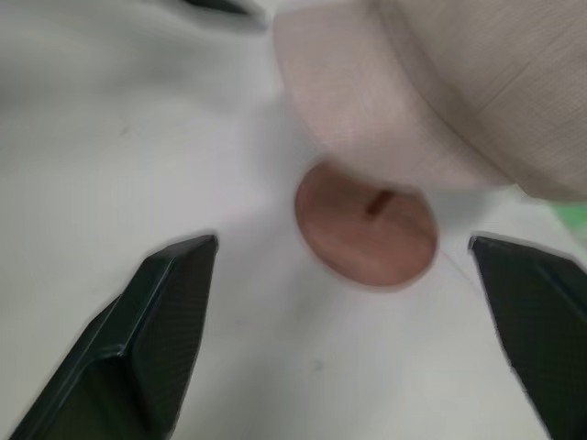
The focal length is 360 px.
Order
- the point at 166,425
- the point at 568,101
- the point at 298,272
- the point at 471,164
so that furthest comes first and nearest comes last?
the point at 298,272, the point at 471,164, the point at 568,101, the point at 166,425

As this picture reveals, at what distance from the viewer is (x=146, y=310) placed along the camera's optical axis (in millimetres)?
62

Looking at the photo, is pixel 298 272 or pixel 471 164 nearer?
pixel 471 164

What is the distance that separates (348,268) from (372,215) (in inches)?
2.31

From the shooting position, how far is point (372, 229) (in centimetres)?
31.7

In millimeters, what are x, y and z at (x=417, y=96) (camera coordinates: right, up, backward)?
(63, 60, -175)

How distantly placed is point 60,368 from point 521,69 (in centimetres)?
15.5

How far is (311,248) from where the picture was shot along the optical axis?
298mm

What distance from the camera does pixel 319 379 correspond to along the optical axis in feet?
0.784

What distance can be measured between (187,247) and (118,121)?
0.886 ft

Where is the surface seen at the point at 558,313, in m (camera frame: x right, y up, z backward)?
(0.051, -0.018, -0.067)

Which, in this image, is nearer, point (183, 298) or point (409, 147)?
point (183, 298)

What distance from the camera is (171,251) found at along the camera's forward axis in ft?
0.260

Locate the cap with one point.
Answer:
(476, 91)

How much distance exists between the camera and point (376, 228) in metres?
0.318

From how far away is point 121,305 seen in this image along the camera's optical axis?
64 millimetres

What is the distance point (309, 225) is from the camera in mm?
302
